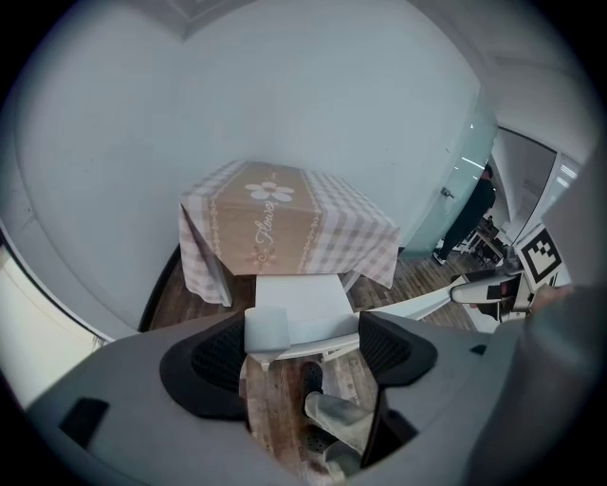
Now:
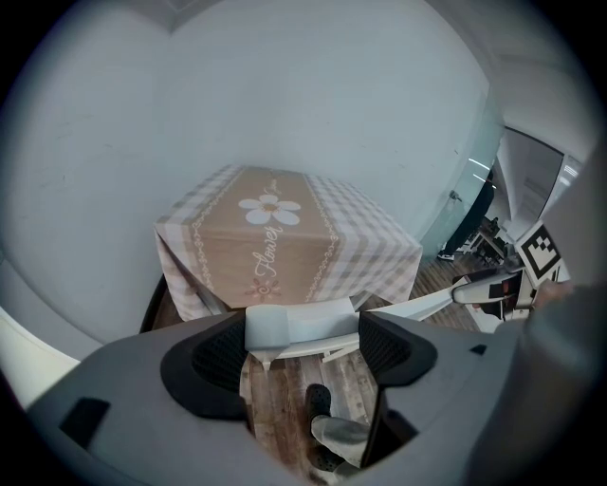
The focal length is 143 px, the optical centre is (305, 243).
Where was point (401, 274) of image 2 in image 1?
[383, 253]
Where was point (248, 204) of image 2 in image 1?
[253, 187]
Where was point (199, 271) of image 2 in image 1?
[211, 238]
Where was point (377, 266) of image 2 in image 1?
[358, 241]
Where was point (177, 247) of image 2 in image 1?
[196, 215]
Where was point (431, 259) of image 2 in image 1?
[426, 256]
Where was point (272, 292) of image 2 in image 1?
[269, 260]
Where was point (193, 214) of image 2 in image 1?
[211, 191]
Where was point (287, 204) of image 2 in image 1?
[283, 189]
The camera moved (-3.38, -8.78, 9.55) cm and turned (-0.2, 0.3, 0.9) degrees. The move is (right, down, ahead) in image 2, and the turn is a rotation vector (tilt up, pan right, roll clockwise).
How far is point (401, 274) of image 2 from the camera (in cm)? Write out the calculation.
In image 1: (383, 253)
Lens distortion: too large to triangulate
Depth by eye ≈ 51.5 cm
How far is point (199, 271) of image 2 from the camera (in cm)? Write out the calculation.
In image 1: (211, 238)
Lens distortion: too large to triangulate
Depth by eye ≈ 32.2 cm
